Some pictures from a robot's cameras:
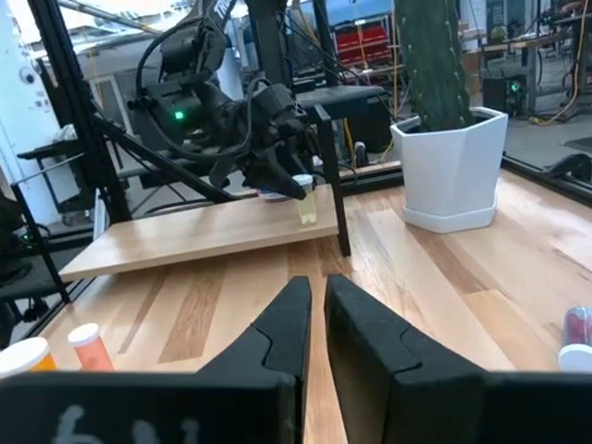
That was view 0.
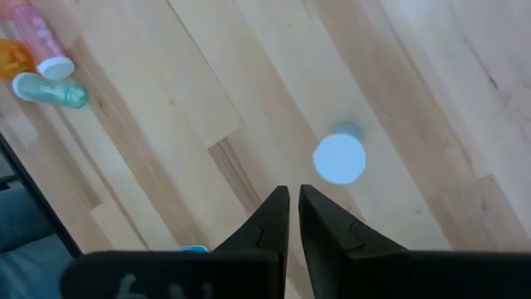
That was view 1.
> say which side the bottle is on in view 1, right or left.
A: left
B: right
A
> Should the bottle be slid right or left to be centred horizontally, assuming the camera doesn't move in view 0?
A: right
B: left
B
